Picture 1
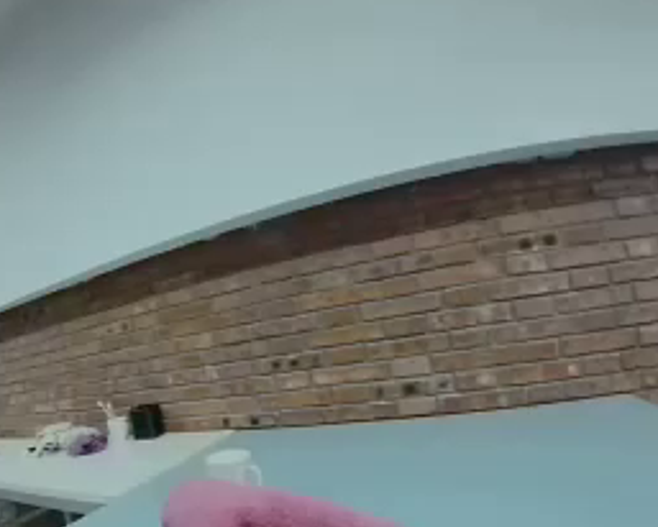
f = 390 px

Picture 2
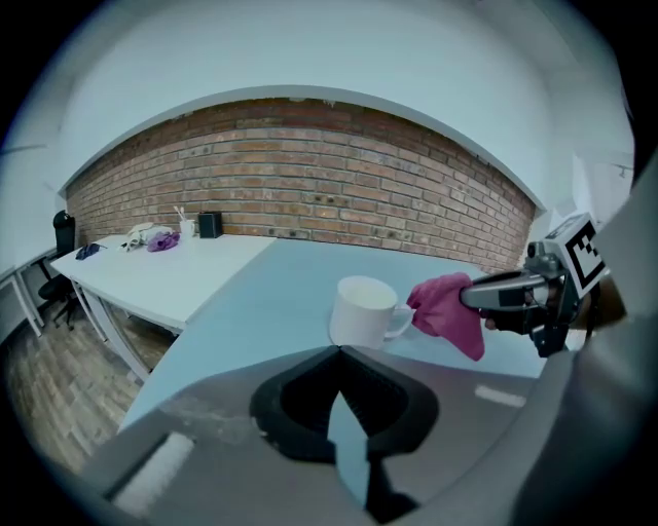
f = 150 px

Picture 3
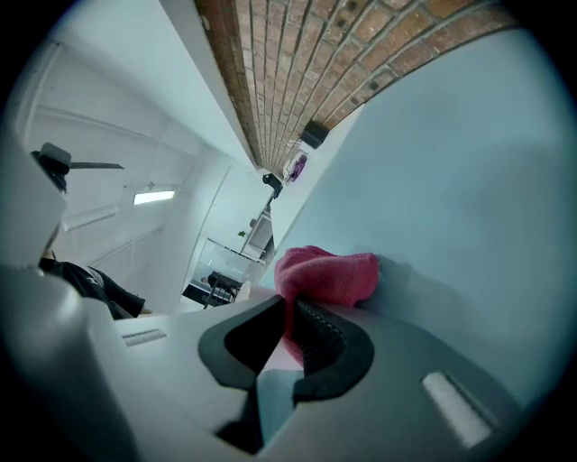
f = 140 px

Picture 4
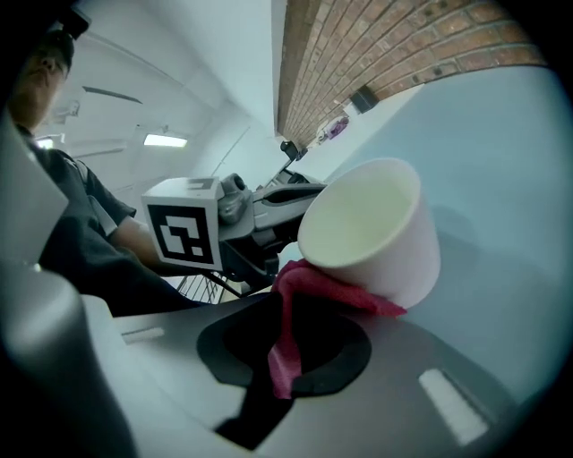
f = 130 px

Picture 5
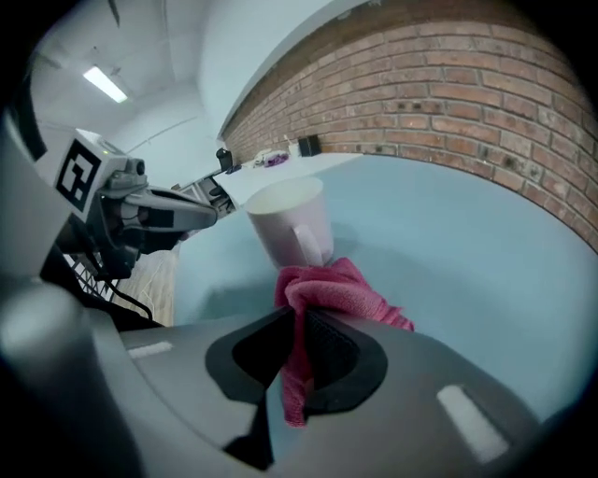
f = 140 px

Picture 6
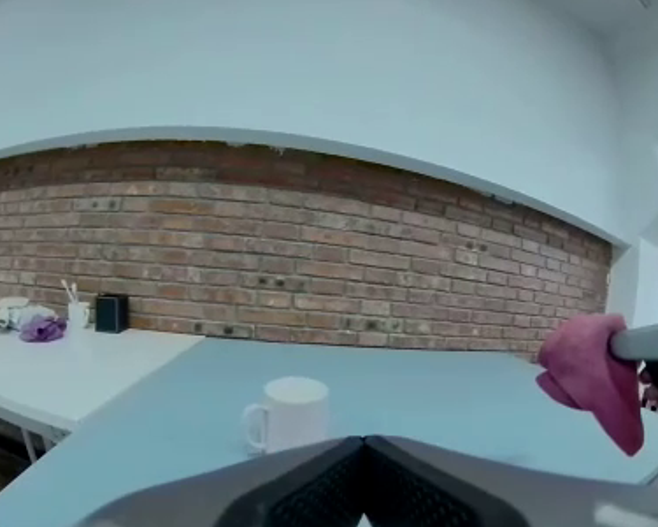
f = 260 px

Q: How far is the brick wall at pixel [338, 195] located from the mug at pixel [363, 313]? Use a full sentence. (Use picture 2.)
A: The distance from the brick wall at pixel [338, 195] to the mug at pixel [363, 313] is 0.599 m.
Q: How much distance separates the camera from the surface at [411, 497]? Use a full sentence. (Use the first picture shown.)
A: The distance between the lens and the surface at [411, 497] is 0.535 m.
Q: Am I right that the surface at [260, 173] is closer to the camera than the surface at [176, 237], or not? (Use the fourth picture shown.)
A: No
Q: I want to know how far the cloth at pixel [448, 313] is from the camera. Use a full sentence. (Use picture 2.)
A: The distance between the lens and the cloth at pixel [448, 313] is 0.176 m.
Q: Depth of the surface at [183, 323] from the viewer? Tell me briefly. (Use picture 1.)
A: The depth at the surface at [183, 323] is 1.226 m.
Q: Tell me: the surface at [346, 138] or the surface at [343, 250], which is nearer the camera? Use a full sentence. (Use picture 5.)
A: Of the surface at [346, 138] and the surface at [343, 250], the lower depth value goes to the surface at [343, 250].
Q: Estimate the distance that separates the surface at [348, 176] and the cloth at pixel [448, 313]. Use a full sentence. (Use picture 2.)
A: The cloth at pixel [448, 313] lies at a distance from the surface at [348, 176] of about 0.641 m.
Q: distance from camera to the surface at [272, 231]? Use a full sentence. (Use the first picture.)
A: The surface at [272, 231] appears at a camera distance of 1.180 m.
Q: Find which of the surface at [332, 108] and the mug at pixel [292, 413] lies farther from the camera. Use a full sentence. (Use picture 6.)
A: Looking at the surface at [332, 108] and the mug at pixel [292, 413], the one further back is the surface at [332, 108].
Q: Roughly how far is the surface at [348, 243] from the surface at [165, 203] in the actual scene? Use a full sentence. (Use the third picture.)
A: The Euclidean distance from the surface at [348, 243] to the surface at [165, 203] measures 4.410 m.
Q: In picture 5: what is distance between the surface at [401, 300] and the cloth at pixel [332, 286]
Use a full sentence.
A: The estimated distance from the cloth at pixel [332, 286] to the surface at [401, 300] is 0.082 m.
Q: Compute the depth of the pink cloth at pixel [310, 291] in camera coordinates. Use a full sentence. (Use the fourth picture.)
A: Along the camera's viewing axis, the pink cloth at pixel [310, 291] is 0.097 m out.
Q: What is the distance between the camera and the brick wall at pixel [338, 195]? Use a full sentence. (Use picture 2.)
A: The brick wall at pixel [338, 195] is at a depth of 0.651 m.
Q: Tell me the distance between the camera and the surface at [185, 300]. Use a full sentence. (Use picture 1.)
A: Looking through the camera, the surface at [185, 300] is about 1.236 m away.
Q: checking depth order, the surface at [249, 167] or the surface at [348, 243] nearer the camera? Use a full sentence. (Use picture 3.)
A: Comparing how far the surface at [249, 167] and the surface at [348, 243] are from the camera, the nearer is the surface at [348, 243].
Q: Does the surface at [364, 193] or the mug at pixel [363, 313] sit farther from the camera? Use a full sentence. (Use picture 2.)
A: Of the surface at [364, 193] and the mug at pixel [363, 313], the more distant from the viewpoint is the surface at [364, 193].
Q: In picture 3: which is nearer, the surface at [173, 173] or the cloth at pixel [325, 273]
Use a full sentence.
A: Of the surface at [173, 173] and the cloth at pixel [325, 273], the lower depth value goes to the cloth at pixel [325, 273].
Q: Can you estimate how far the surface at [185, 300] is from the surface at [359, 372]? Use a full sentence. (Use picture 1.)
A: Measured point to point, the surface at [359, 372] and the surface at [185, 300] are 0.616 m apart.
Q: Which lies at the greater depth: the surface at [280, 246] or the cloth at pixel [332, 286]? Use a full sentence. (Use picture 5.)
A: Of the two, the surface at [280, 246] and the cloth at pixel [332, 286], the farther is the surface at [280, 246].
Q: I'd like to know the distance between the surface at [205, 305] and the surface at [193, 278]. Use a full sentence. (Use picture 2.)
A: The 3D distance between the surface at [205, 305] and the surface at [193, 278] comes to 0.135 m.
